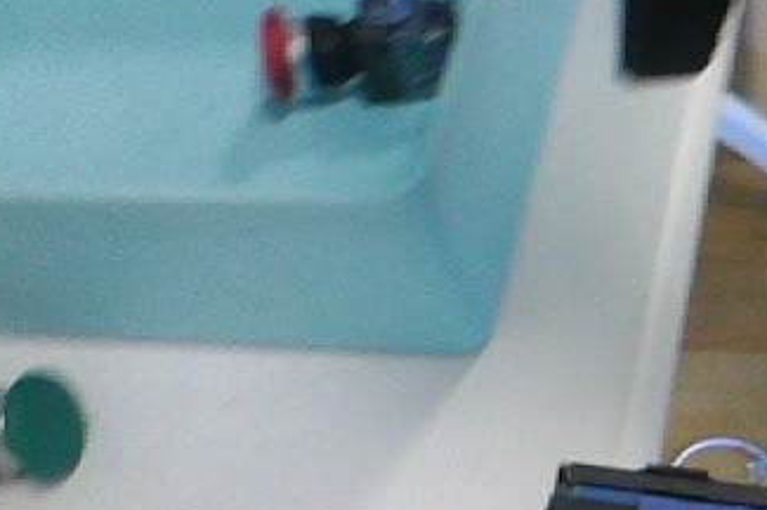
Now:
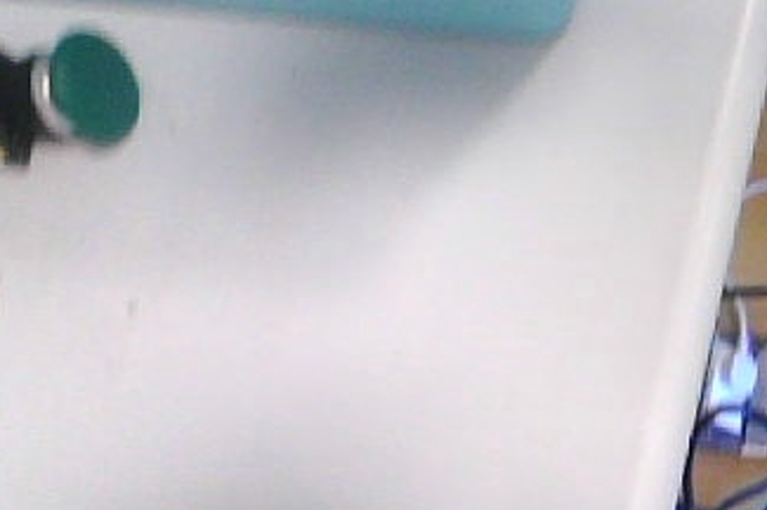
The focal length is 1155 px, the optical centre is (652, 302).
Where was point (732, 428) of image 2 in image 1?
out of view
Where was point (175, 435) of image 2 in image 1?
out of view
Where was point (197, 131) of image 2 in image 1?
[140, 461]
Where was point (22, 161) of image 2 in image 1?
out of view
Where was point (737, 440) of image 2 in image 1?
out of view
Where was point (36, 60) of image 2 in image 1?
out of view
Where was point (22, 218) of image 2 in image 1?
out of view
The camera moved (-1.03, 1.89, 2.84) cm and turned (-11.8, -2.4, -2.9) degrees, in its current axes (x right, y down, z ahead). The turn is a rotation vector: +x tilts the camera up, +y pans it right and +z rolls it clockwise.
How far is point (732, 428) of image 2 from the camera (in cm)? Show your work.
Match in image 1: out of view, so can't triangulate
Estimated depth ≈ 108.0 cm
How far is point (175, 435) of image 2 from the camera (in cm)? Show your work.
Match in image 1: out of view, so can't triangulate
Estimated depth ≈ 34.5 cm
